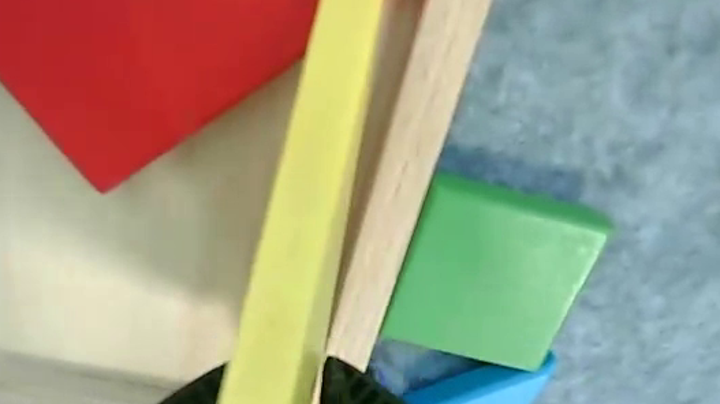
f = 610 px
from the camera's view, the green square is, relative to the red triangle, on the right.
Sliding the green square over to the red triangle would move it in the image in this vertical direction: up.
